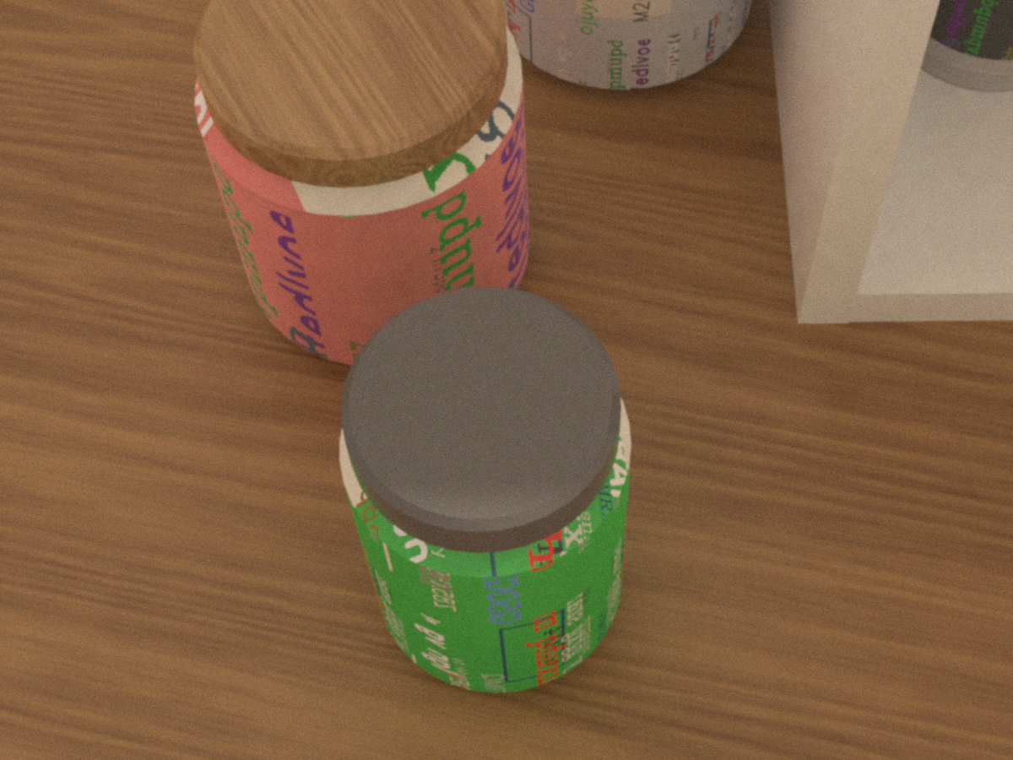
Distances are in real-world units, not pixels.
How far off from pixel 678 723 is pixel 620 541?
0.06 meters

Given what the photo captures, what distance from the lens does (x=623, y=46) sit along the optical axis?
49.4 cm

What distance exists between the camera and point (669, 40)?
0.49 meters

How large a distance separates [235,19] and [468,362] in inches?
4.73

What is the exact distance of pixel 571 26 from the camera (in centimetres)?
49.1

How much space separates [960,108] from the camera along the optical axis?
49.1cm

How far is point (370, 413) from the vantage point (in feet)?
1.13

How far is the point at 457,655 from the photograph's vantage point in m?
0.39

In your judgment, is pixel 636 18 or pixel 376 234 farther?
pixel 636 18

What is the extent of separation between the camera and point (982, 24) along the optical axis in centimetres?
47.0

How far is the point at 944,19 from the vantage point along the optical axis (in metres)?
0.48

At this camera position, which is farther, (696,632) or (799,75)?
(799,75)

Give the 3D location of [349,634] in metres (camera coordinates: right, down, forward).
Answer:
(-0.042, 0.069, 0.429)

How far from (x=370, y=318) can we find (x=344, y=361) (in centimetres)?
2.7

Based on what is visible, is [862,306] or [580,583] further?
[862,306]

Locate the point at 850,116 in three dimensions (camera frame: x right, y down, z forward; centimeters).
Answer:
(8.4, -6.4, 38.9)

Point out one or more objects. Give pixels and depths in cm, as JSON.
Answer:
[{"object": "jar", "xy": [364, 155], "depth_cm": 38.4}]

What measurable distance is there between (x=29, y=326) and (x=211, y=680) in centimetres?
13.0
